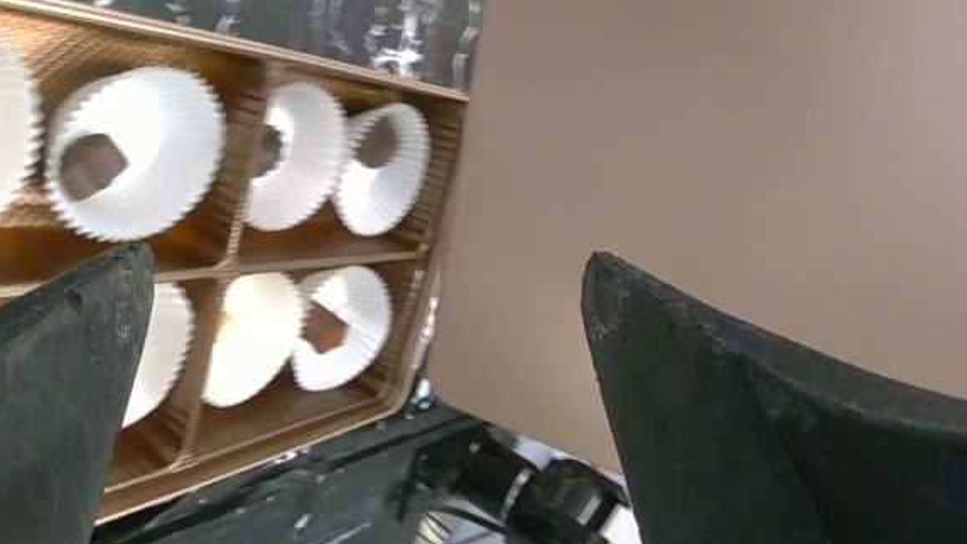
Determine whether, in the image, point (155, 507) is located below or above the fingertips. Below
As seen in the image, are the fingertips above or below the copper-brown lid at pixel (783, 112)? Below
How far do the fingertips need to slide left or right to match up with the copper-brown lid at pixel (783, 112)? Right by 13.4 centimetres
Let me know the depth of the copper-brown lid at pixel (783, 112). 23.4 centimetres
